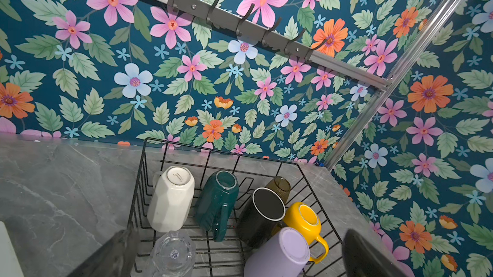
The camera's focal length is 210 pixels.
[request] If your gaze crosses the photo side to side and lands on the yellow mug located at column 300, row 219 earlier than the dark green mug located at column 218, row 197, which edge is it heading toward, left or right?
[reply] Left.
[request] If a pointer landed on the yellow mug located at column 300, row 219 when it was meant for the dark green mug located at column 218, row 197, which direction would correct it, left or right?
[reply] Left.
